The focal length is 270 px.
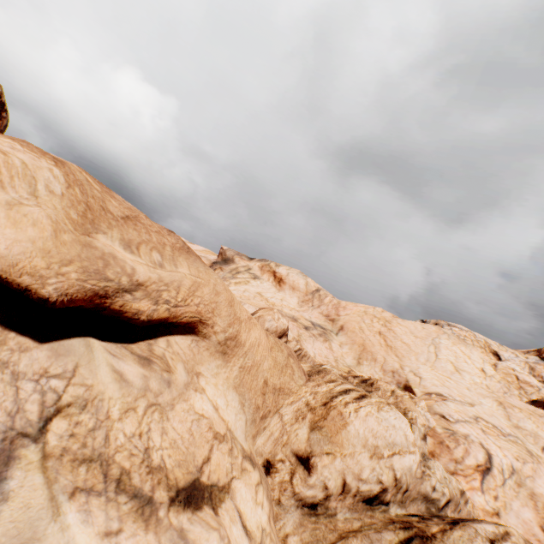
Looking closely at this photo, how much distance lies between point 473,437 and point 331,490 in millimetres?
11057

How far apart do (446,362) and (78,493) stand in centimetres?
2335

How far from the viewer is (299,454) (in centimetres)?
886

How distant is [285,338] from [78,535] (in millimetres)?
12579

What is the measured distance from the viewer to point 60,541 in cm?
357

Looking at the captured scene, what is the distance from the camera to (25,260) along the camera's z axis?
505 centimetres

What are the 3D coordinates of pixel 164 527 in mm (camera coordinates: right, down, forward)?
(-1760, 4202, 4505)

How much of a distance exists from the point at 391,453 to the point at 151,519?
711 cm

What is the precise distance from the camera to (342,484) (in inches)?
316

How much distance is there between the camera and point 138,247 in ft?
24.3

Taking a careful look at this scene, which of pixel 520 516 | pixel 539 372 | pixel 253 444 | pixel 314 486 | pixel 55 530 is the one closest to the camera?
pixel 55 530

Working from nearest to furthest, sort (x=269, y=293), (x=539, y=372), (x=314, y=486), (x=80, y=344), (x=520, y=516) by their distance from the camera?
(x=80, y=344) → (x=314, y=486) → (x=520, y=516) → (x=269, y=293) → (x=539, y=372)

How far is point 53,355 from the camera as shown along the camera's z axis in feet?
19.0

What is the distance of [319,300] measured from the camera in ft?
104

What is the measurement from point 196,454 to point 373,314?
2344cm

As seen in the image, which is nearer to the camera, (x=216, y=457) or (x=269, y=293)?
(x=216, y=457)

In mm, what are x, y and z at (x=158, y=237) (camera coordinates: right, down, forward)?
(-3443, -1020, 8286)

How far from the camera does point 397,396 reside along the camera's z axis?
1183cm

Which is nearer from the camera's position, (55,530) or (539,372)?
(55,530)

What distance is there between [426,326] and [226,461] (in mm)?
23658

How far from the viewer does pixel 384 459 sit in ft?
27.5

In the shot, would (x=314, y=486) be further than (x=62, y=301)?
Yes

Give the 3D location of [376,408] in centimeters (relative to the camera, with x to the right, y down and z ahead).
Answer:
(355, 465, 931)
